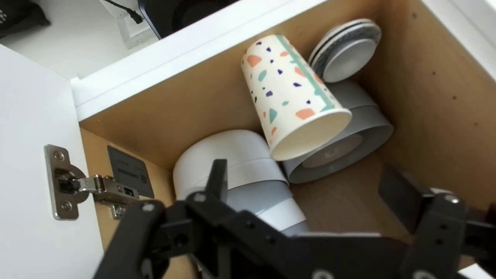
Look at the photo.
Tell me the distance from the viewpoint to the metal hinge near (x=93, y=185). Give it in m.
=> 0.25
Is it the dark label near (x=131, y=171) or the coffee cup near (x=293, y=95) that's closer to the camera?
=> coffee cup
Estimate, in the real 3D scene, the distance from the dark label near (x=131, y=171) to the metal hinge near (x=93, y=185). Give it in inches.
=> 4
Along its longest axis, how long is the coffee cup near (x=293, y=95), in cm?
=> 13
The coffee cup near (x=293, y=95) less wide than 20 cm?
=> Yep.
